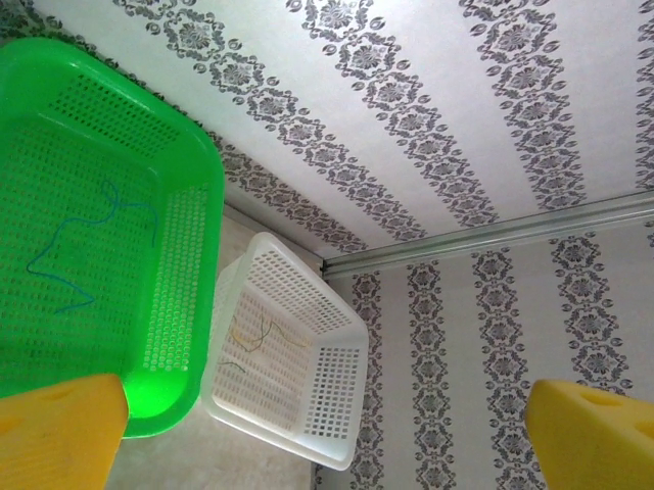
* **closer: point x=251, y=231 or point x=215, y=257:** point x=215, y=257
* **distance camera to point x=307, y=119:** 51.6 cm
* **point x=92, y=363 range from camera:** 45.2 cm
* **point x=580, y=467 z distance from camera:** 7.5 cm
